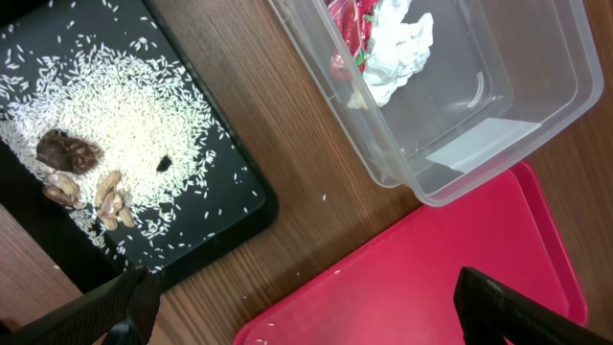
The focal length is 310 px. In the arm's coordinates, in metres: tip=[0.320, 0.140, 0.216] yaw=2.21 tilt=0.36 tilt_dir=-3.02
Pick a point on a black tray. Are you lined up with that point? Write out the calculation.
Black tray: at (243, 193)
Where the gripper would land: (264, 175)
Gap right in the image ≈ -0.021 m
Gap up in the image ≈ -0.018 m
Image right, in the arm's axes = (cos(yaw), sin(yaw)) = (cos(2.21), sin(2.21)) = (-0.597, 0.803)
Image up, in the arm's axes = (-sin(yaw), cos(yaw)) = (-0.803, -0.597)
Move = gap right * image right + gap up * image up = -0.021 * (-0.597, 0.803) + (-0.018) * (-0.803, -0.597) = (0.027, -0.006) m
Target = tip + move = (0.320, 0.140) + (0.027, -0.006) = (0.347, 0.134) m
Distance to move = sqrt(0.027^2 + (-0.006)^2) = 0.028 m
Lined up (within 0.02 m)? 0.028 >= 0.02, so no
